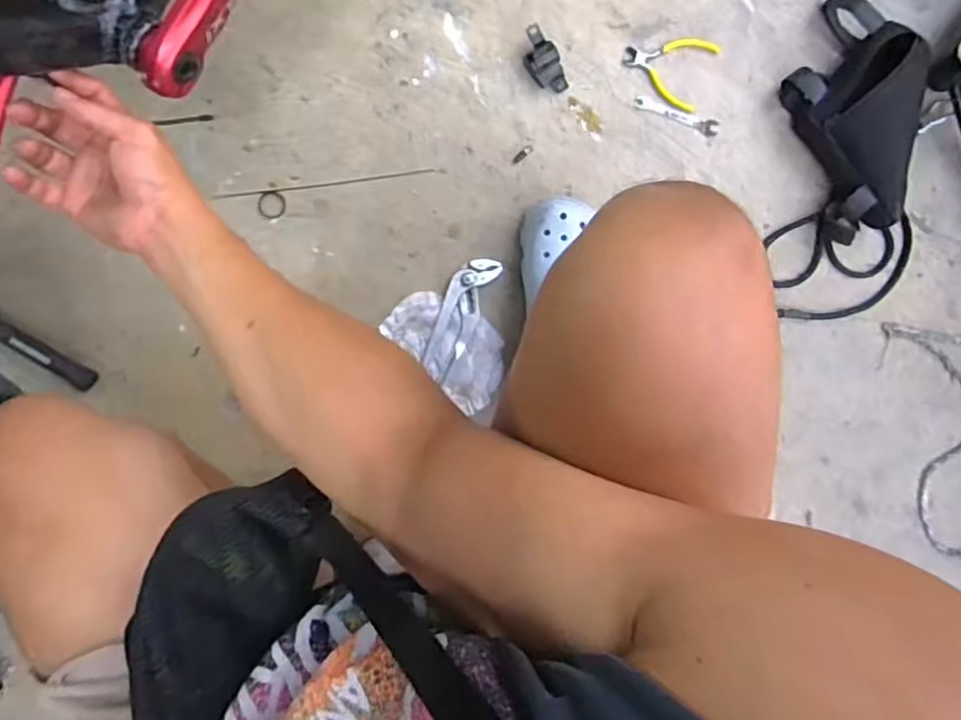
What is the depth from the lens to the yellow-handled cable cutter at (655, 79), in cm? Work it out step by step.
Edges: (624, 54), (719, 53)
Physical size parallel to the image plane ≈ 12.2 cm
Apparent size = √((719 - 624)² + (54 - 53)²) = 95 px
Focal length ≈ 630 px
Distance from the camera = focal length × physical size / apparent size = 630 × 12.2 / 95 = 80.9 cm
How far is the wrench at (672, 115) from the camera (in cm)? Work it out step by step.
Edges: (633, 102), (718, 131)
Physical size parallel to the image plane ≈ 11.6 cm
Apparent size = √((718 - 633)² + (131 - 102)²) = 90 px
Distance from the camera = focal length × physical size / apparent size = 630 × 11.6 / 90 = 81.2 cm
